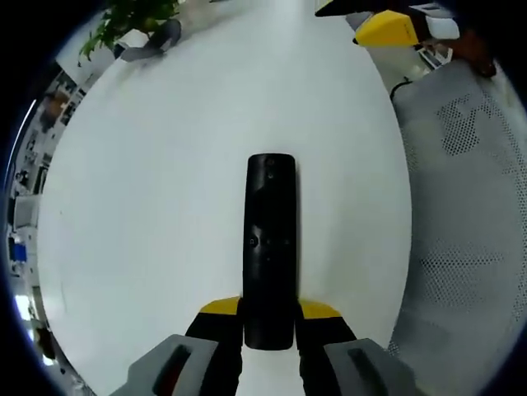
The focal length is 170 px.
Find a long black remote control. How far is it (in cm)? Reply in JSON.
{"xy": [269, 300], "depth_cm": 10.2}
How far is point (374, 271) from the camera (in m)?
0.124
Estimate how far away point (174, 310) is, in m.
0.124
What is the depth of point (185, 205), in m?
0.142
